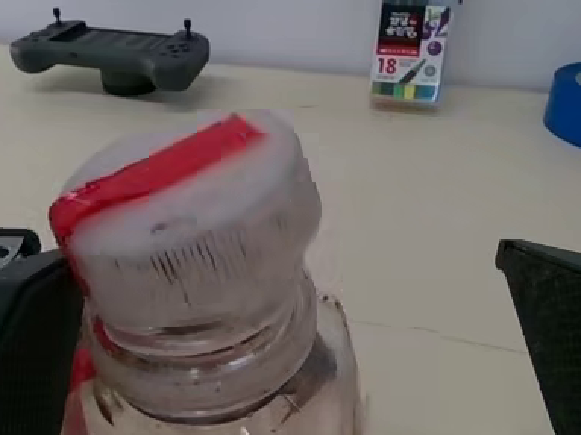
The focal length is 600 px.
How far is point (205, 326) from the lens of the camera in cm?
9.3

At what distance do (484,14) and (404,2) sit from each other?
0.326ft

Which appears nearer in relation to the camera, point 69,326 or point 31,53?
point 69,326

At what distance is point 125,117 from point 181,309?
527 millimetres

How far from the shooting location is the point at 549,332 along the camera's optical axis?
0.091 m

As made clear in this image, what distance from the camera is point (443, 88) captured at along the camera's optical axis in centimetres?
65.2

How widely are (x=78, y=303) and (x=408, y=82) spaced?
544 millimetres

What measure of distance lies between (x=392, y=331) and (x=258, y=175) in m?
0.266

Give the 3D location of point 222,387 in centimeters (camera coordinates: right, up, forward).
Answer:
(-1.1, -2.8, 10.0)

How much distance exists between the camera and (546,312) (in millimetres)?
91

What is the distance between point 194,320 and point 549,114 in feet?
1.836

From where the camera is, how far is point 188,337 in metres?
0.093

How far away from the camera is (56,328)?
79 mm

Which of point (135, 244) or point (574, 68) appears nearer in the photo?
point (135, 244)

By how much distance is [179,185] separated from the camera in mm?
90

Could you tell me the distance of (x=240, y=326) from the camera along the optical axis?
95 mm

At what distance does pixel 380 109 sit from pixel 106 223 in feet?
1.792

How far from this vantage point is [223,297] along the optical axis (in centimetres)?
9.0

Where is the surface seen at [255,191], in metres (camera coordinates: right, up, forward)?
(-0.005, 0.004, 0.089)

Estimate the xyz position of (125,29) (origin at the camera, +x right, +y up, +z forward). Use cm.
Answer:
(-20.2, 23.1, 71.3)
